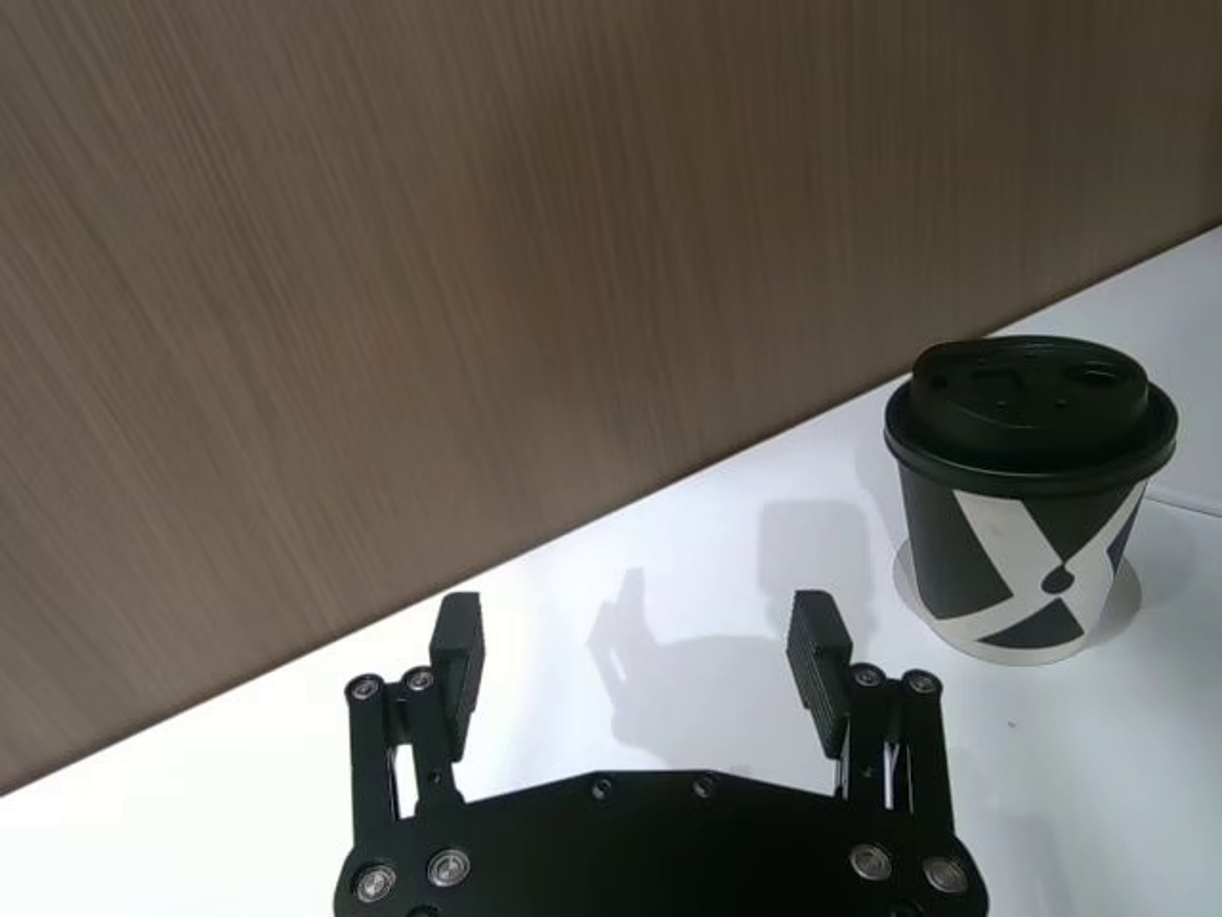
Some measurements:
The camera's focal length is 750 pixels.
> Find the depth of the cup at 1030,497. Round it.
It's roughly 23 centimetres from the lens.
